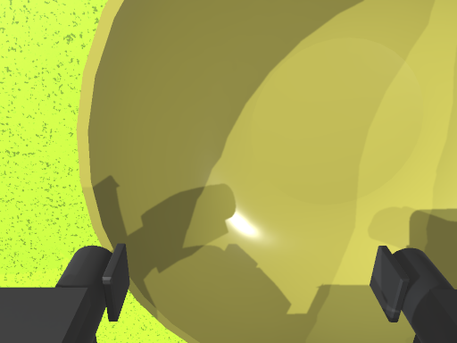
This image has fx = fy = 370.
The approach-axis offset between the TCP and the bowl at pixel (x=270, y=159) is 2.2 in.
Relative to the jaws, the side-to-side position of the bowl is 0.5 in to the right.
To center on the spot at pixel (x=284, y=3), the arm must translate right.
